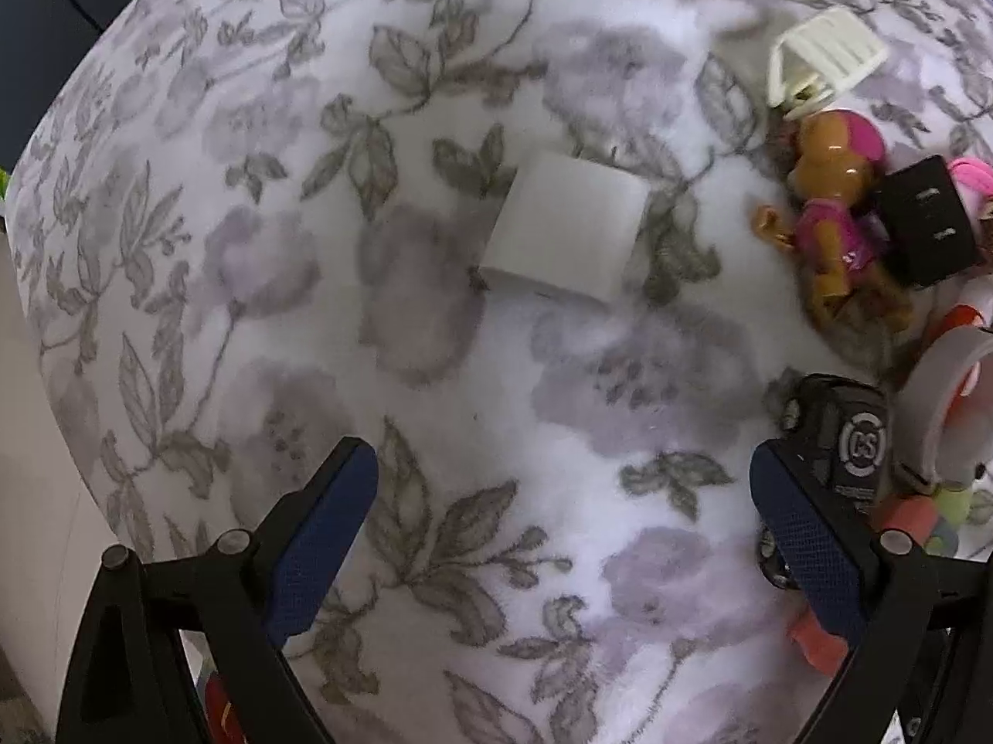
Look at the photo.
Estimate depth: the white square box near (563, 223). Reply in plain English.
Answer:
The z-distance from the camera to the white square box near (563, 223) is 136mm.
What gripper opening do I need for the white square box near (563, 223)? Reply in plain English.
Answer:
Edge to edge, the white square box near (563, 223) spans 41mm.
